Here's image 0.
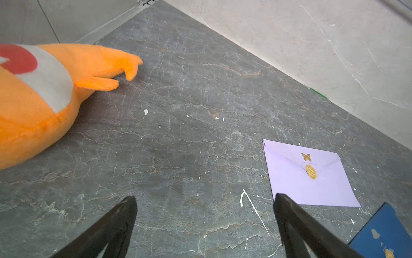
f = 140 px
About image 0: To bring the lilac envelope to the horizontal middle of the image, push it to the left.
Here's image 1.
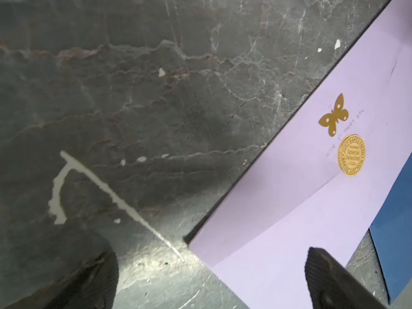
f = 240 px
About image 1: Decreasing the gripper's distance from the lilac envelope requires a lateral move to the right.
